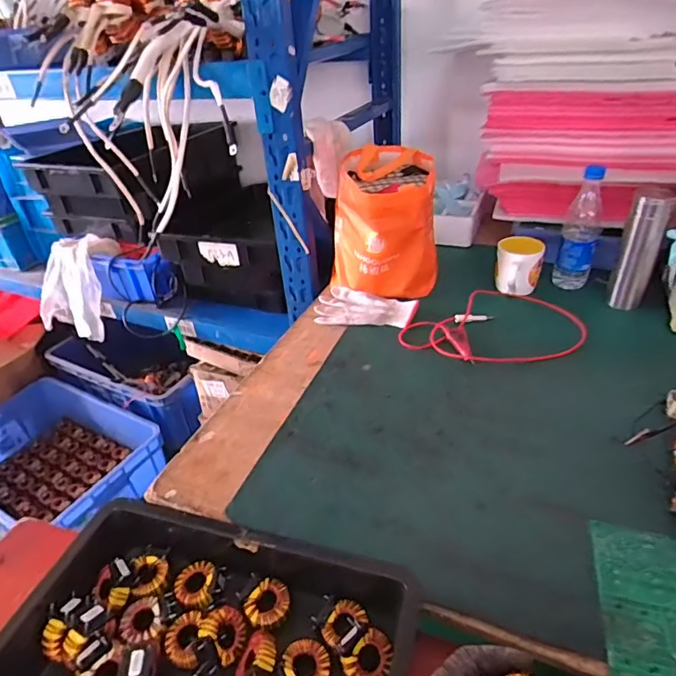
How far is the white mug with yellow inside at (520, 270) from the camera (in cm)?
93.8
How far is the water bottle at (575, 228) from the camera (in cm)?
89.7
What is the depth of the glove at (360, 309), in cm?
92.0
